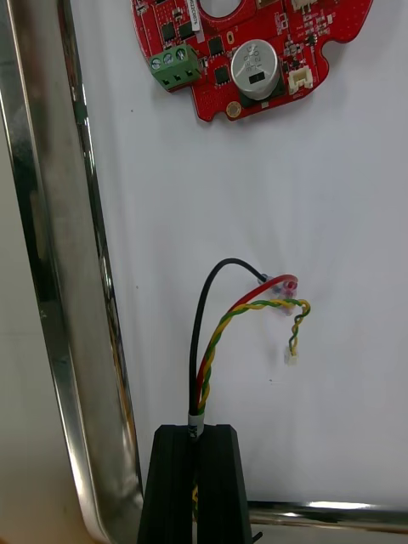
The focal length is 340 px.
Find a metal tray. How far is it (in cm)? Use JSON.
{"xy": [51, 255], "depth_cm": 13.5}
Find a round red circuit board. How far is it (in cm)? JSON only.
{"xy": [246, 51], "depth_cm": 11.1}
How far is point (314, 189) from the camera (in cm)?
14.2
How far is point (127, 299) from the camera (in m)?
0.17
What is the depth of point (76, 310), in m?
0.15
